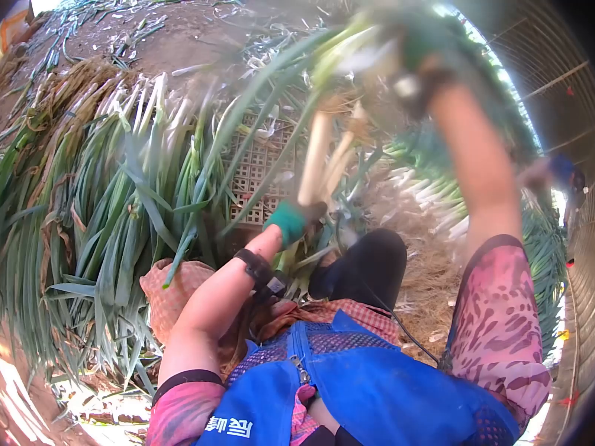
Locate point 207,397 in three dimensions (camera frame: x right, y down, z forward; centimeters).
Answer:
(-8.7, 17.5, 16.6)

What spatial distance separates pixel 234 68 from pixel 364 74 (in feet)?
3.086

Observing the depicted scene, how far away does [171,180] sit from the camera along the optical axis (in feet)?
1.747

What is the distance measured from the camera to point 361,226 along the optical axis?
3.426 ft

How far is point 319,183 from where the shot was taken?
421 mm

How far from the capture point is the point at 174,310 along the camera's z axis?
0.312 m

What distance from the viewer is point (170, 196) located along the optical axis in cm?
51.9

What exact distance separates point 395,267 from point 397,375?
0.379 m

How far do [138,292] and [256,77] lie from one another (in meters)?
1.104

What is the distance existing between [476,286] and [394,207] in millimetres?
821

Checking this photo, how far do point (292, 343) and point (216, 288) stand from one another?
0.131 m

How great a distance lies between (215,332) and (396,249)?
17.42 inches

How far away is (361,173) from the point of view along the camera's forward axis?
1.040 m

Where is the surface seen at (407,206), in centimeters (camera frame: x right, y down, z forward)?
(47.5, -7.2, 90.0)

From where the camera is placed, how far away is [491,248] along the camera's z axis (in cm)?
17.4

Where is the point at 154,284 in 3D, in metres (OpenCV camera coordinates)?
(-0.247, 0.106, 0.331)

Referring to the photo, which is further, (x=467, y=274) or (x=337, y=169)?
(x=337, y=169)

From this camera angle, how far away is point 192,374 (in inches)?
7.27

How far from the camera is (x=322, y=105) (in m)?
0.336
